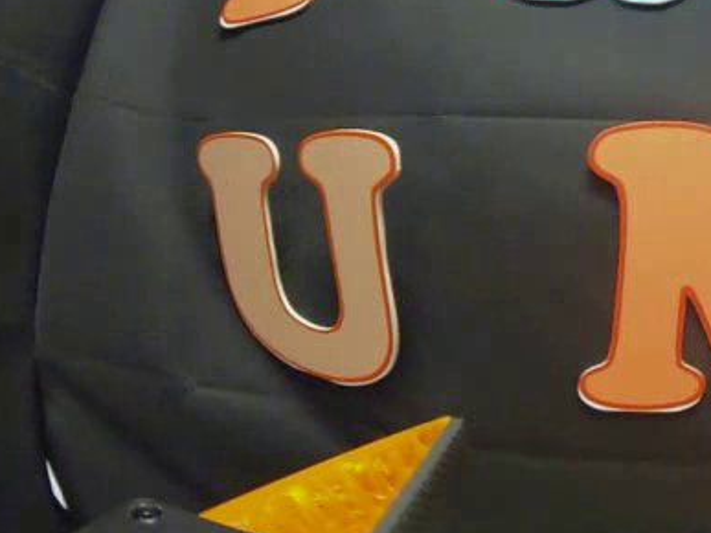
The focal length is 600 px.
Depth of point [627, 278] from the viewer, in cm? Approximately 49.2 centimetres
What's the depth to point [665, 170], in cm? Approximately 47.2 centimetres
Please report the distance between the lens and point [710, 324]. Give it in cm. Approximately 45.6 centimetres
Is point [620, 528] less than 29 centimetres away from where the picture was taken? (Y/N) N
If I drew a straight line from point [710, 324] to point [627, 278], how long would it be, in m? Approximately 0.092 metres
